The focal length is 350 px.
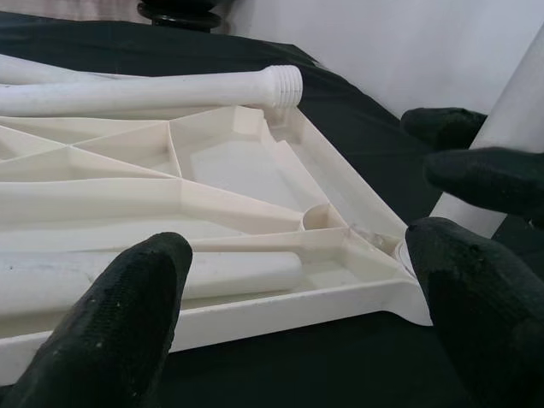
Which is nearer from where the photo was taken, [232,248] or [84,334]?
[84,334]

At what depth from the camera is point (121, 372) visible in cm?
6.0

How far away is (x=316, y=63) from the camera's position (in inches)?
31.45

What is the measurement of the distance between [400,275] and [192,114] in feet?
0.922

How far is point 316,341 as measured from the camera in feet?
0.695

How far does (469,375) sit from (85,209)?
0.253 metres

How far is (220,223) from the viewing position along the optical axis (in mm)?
270

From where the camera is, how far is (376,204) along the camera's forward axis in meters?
0.290

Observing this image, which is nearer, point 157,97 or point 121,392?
point 121,392

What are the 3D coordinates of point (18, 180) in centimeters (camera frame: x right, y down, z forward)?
(-18.7, -1.7, 25.5)

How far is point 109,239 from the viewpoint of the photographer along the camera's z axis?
0.783 feet

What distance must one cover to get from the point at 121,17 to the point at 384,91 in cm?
101.5

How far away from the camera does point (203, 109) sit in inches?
15.52

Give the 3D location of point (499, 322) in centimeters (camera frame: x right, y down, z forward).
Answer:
(4.1, 2.1, 6.2)

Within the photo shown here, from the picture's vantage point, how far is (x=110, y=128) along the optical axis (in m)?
0.335

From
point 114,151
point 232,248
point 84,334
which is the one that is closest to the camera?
point 84,334

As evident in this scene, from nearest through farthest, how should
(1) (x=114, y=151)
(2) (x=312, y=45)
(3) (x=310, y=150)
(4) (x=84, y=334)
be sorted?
(4) (x=84, y=334) < (1) (x=114, y=151) < (3) (x=310, y=150) < (2) (x=312, y=45)

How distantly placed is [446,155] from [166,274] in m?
0.144

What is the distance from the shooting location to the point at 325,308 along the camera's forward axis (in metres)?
0.211

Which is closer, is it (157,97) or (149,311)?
(149,311)

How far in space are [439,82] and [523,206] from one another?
463 mm

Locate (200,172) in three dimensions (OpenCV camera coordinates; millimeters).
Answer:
(-67, -29, 325)

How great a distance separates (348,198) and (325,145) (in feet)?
0.235
